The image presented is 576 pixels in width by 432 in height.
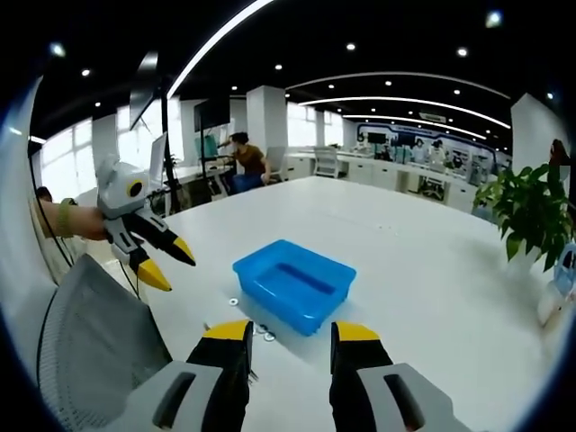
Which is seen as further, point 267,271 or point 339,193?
point 339,193

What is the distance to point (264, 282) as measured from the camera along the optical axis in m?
0.33

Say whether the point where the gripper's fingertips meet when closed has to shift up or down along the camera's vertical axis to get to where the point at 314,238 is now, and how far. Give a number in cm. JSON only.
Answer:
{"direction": "up", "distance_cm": 4.2}

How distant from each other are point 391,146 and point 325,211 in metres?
5.44

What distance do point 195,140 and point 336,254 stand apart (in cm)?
206.7

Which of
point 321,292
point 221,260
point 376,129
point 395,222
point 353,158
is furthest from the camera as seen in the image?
point 376,129

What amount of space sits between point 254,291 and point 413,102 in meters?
5.83

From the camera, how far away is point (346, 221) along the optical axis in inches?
22.64

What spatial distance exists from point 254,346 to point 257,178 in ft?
7.04

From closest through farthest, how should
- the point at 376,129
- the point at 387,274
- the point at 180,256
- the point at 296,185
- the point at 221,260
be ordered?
the point at 180,256, the point at 387,274, the point at 221,260, the point at 296,185, the point at 376,129

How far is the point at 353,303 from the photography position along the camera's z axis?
0.28 meters

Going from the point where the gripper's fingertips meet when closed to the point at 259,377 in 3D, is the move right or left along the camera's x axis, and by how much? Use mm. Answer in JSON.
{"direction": "left", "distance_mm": 41}

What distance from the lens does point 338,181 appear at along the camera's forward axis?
1.15 meters

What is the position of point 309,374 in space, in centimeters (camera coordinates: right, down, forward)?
(2.2, 17.2, 17.7)

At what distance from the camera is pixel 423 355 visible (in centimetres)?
16.9

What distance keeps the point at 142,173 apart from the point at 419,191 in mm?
5169

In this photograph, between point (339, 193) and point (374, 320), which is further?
point (339, 193)

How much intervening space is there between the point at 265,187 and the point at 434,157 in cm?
516.0

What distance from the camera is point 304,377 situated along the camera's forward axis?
174 millimetres

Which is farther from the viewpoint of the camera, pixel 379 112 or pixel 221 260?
pixel 379 112

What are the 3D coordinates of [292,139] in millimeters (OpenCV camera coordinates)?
(72, -2682, 5136)

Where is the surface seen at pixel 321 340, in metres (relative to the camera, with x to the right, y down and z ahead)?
(0.042, 0.149, 0.224)

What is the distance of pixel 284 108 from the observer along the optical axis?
3.73 meters

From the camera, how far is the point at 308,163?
3207 millimetres

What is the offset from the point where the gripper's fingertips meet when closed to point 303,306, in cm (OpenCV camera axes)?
(1.7, 5.7, 15.3)

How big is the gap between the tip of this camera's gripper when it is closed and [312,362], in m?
0.12

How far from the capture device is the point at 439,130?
3915mm
